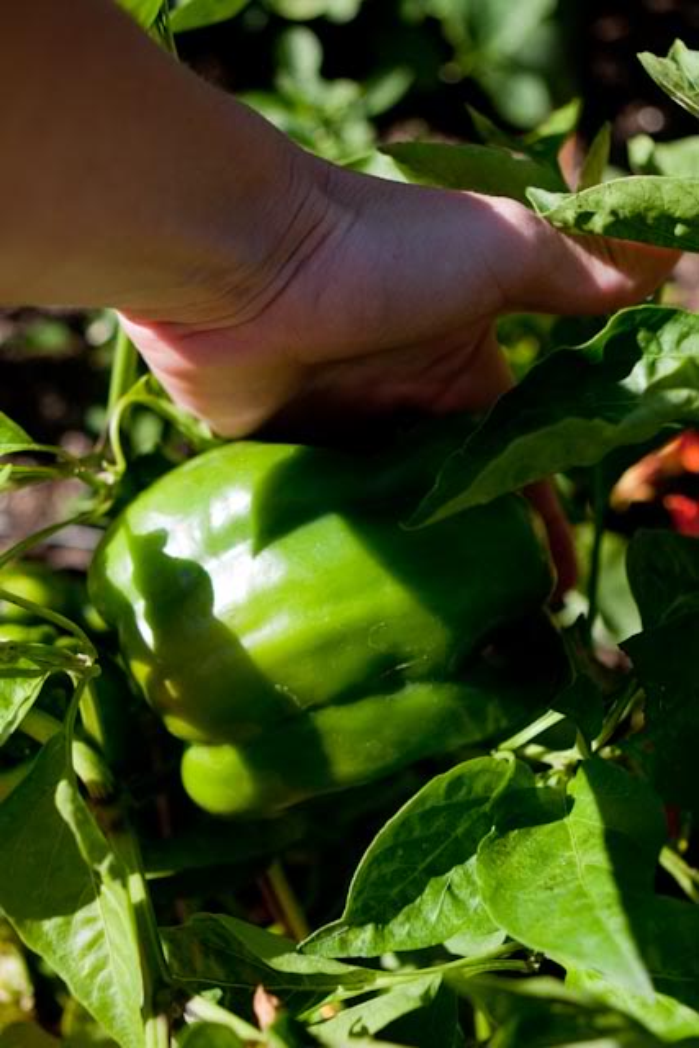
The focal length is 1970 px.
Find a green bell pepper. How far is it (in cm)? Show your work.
Position in the image: (320, 616)
Endpoints: (97, 606), (549, 626)
Span in pixels = √((549 − 97)² + (626 − 606)²) = 452 px
Actual span ≈ 10.0 cm
Distance from the camera = focal length × actual span ÷ span in pixels = 1970 × 10.0 ÷ 452 = 43.6 cm
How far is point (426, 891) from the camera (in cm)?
38.4
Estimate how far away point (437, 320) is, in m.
0.44
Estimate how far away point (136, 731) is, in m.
0.48
